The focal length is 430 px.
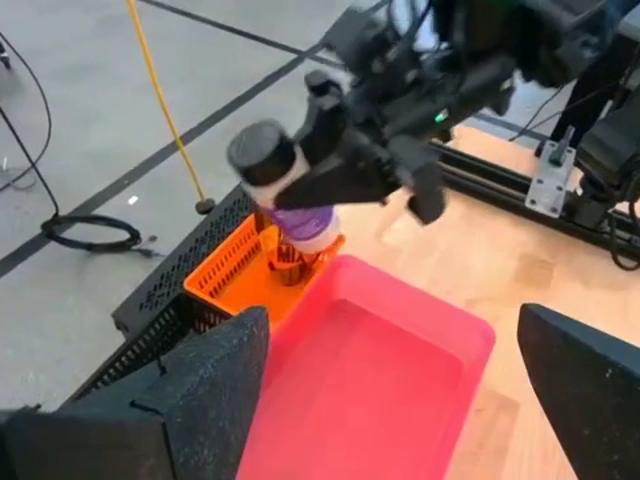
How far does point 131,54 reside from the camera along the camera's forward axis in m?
2.593

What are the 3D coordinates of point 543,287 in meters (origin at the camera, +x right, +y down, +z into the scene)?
(0.284, 0.060, 0.528)

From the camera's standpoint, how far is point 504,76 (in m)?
0.313

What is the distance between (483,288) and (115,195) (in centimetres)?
165.8

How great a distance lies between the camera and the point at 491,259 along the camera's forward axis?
0.556m

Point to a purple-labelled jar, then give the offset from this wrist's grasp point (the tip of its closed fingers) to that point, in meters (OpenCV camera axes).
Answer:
[300, 220], offset (-0.033, -0.036, 0.240)

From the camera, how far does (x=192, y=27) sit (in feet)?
9.489

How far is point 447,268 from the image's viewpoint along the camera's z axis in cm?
54.3

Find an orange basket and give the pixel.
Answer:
(230,264)

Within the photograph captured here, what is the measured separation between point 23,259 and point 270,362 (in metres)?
1.523

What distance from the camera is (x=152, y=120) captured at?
2.165 meters

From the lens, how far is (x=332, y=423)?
41.3 cm

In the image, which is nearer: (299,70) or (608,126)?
(608,126)

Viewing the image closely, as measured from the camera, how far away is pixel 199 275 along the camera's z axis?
462mm

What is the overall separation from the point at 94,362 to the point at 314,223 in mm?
1231

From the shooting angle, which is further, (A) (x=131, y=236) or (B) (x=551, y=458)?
(A) (x=131, y=236)

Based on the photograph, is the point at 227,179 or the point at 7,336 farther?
the point at 227,179

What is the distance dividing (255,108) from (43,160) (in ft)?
3.224

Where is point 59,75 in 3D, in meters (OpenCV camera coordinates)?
(-1.391, -0.882, 2.404)
